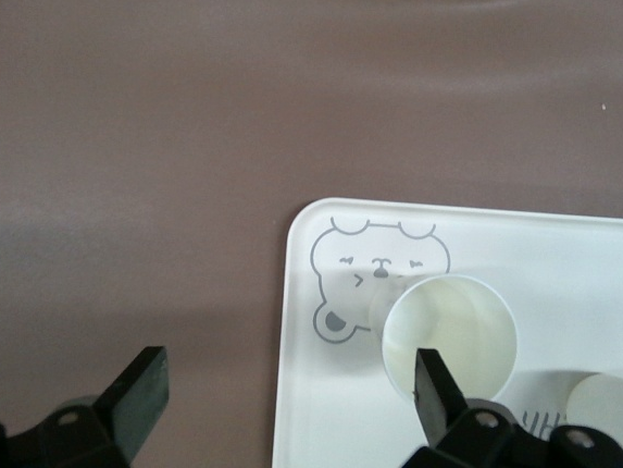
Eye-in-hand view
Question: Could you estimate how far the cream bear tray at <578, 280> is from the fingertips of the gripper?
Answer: Close to 26.1 cm.

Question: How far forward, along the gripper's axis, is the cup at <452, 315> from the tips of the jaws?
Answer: 13.8 cm or so.

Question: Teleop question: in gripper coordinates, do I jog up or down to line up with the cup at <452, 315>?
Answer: Go down.

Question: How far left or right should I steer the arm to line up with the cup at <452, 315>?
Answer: It comes to 10.8 cm right.

